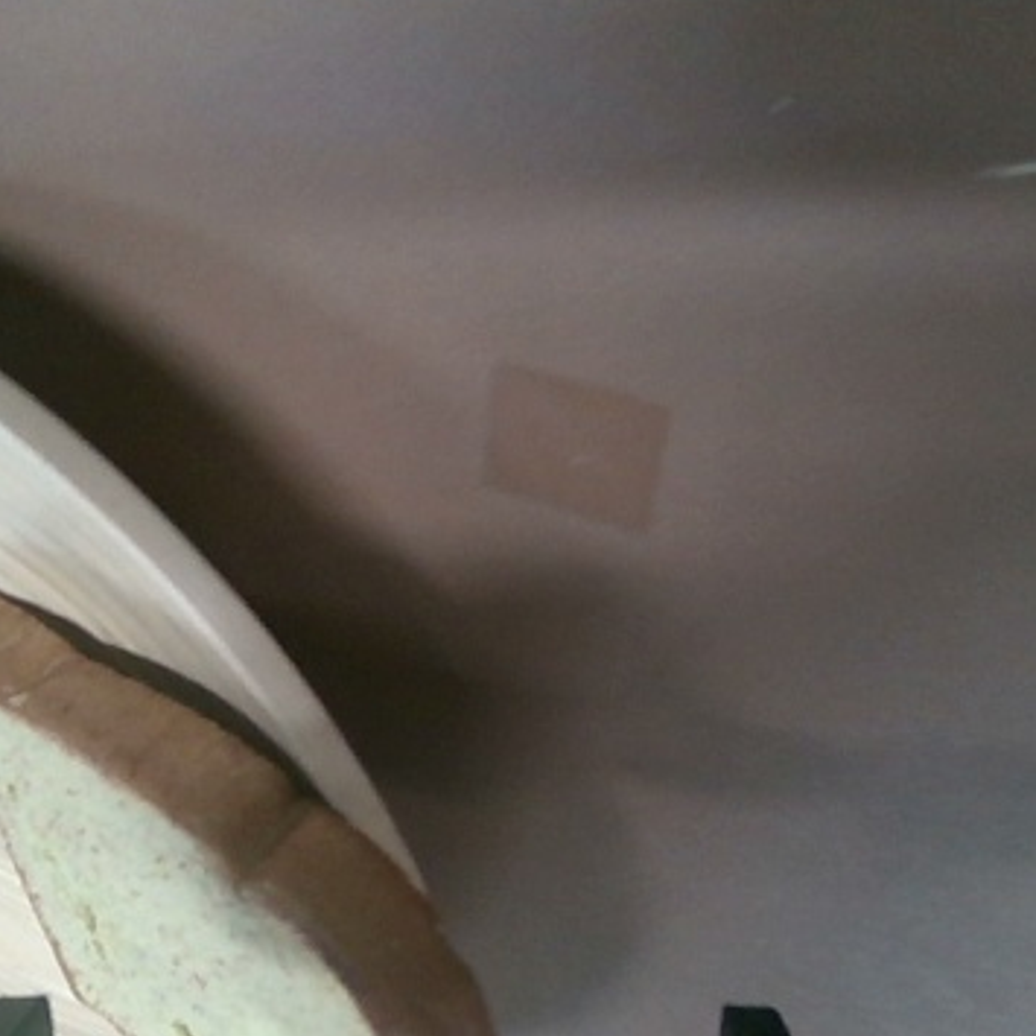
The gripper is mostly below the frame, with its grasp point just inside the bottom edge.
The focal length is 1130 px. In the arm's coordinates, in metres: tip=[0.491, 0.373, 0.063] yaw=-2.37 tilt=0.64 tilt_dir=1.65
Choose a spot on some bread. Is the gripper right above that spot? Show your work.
Bread: pixel (220, 914)
Spot straight below the gripper: (438, 962)
Offset right in the image ≈ -0.040 m
Offset up in the image ≈ -0.006 m, ignoring height (the point only appears above the landing spot because of the viewpoint)
Image right, in the arm's axes = (cos(yaw), sin(yaw)) = (cos(-2.37), sin(-2.37)) = (-0.717, -0.697)
Image up, in the arm's axes = (-sin(yaw), cos(yaw)) = (0.697, -0.717)
Move = offset right * image right + offset up * image up = -0.040 * (-0.717, -0.697) + (-0.006) * (0.697, -0.717) = (0.024, 0.032) m
New position = tip + move = (0.491, 0.373) + (0.024, 0.032) = (0.515, 0.405) m
Distance to move = sqrt(0.024^2 + 0.032^2) = 0.040 m
Lined up (within 0.02 m)? 0.040 >= 0.02, so no
